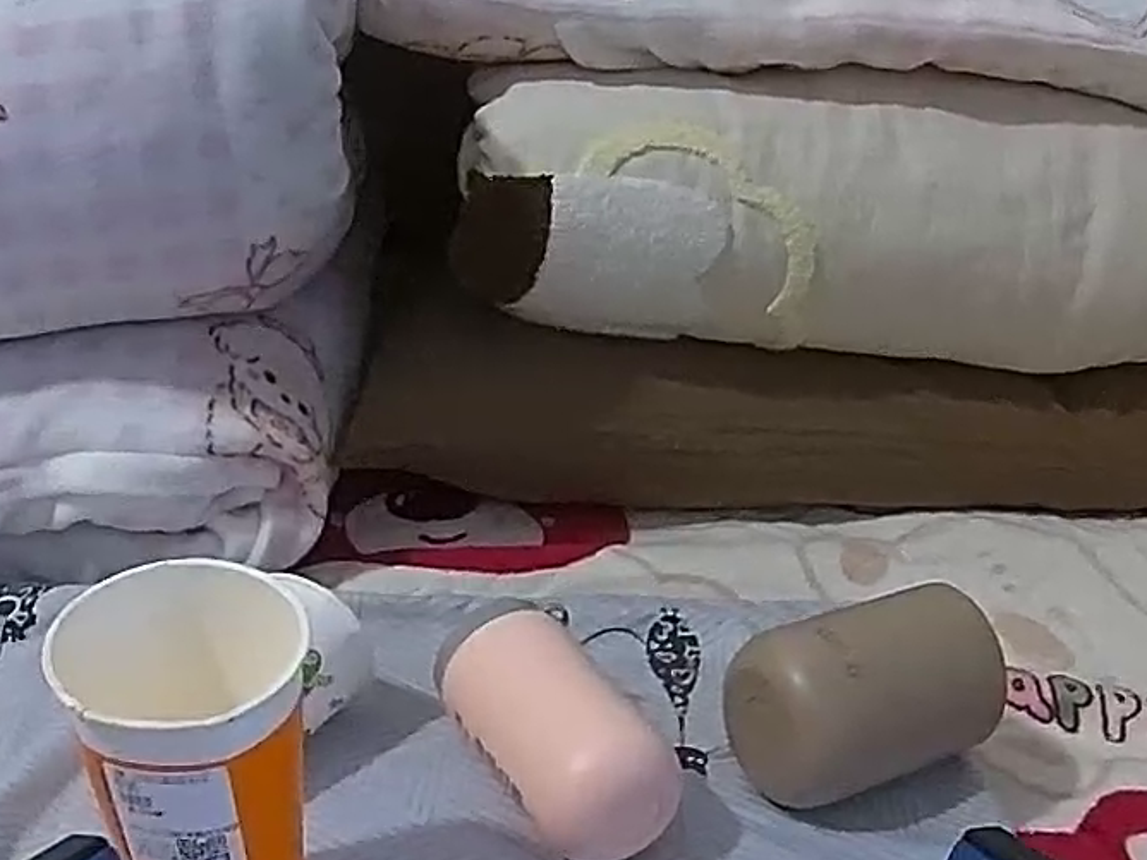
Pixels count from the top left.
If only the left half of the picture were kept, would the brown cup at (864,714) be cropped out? Yes.
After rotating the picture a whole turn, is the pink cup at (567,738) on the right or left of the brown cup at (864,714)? Left.
